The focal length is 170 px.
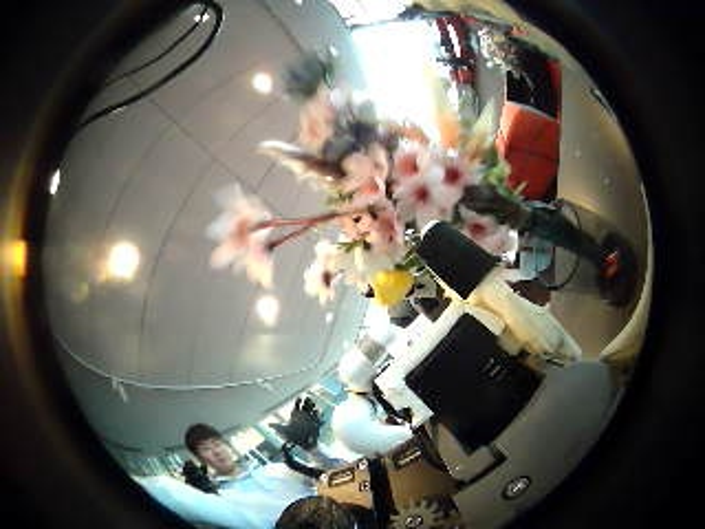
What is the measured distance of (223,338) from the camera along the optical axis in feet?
4.68

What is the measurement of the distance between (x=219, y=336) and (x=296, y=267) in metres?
1.34

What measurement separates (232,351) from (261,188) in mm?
1903

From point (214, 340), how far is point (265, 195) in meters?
1.70

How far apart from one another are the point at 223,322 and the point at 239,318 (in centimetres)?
19.4

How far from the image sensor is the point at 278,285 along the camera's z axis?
209.6 centimetres

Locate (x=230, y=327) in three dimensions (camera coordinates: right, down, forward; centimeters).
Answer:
(-127.1, 73.1, 150.5)

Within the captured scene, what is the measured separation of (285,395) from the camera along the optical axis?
7.534 ft

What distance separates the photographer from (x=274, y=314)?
204.9 cm

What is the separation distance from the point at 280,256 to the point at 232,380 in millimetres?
1711

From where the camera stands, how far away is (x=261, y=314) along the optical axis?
1.87 meters

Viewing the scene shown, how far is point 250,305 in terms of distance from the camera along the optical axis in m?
1.73

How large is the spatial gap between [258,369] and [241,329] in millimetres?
713

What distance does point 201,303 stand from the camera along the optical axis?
1.22m

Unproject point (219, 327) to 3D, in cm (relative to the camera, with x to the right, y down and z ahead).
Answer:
(-132.9, 69.8, 138.9)

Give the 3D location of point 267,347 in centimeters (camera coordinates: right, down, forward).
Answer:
(-107.7, 118.3, 197.8)

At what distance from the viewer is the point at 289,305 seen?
2.29 m

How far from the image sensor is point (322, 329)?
3.12 meters
